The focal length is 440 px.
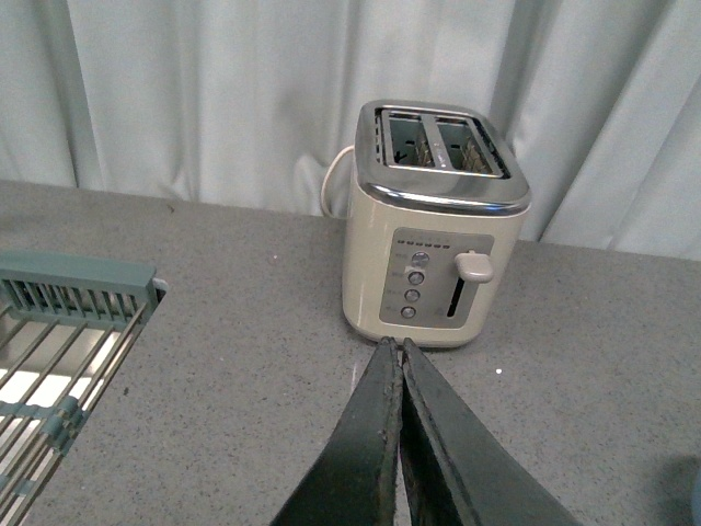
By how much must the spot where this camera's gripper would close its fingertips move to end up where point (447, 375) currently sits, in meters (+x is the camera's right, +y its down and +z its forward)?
(0.086, 0.086, 0.330)

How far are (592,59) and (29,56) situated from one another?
0.673 meters

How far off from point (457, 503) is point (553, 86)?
547 mm

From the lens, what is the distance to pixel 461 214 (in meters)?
0.348

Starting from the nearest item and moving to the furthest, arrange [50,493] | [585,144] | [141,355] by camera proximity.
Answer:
[50,493] → [141,355] → [585,144]

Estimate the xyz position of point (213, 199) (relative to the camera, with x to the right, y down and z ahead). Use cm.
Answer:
(-20.2, -10.2, 64.3)

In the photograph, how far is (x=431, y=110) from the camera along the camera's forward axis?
49.5 centimetres

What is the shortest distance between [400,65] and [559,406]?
409 mm

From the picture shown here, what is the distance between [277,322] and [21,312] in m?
0.305

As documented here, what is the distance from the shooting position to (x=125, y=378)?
40.0 centimetres

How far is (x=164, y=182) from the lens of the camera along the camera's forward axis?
63.3cm

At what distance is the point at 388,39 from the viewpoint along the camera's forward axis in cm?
49.9

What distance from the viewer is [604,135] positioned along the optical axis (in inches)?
20.81

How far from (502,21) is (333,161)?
0.840ft

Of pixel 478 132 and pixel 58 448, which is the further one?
pixel 478 132

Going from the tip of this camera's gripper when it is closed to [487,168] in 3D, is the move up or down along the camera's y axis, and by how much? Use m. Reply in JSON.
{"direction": "up", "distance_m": 0.113}

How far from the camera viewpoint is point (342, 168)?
1.951ft

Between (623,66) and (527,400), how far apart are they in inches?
15.83

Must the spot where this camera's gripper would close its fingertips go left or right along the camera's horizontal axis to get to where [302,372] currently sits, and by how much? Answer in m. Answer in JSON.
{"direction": "left", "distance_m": 0.056}

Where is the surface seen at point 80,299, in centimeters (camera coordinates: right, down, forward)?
(-30.9, 3.5, 49.7)

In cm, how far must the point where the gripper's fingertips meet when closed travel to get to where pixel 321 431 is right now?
29.6

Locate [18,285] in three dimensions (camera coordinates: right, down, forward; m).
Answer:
(-0.383, 0.019, 0.499)

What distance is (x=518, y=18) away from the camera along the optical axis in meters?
0.488

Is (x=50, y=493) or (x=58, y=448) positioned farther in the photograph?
(x=58, y=448)

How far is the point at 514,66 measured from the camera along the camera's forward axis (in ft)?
1.704

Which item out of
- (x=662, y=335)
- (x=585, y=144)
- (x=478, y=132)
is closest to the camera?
(x=478, y=132)

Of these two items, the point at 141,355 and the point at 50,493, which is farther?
the point at 141,355
